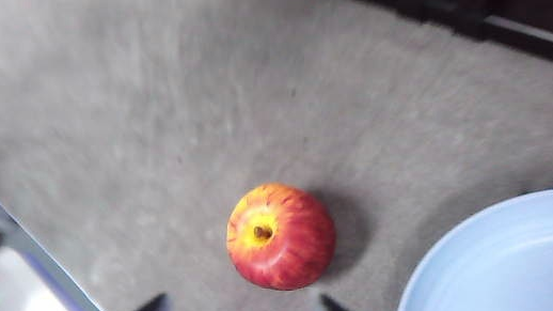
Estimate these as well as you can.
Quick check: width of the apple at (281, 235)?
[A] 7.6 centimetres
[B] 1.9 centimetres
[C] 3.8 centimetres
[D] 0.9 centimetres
[A] 7.6 centimetres
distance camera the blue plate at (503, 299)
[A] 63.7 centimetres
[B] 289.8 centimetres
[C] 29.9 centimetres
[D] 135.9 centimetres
[C] 29.9 centimetres
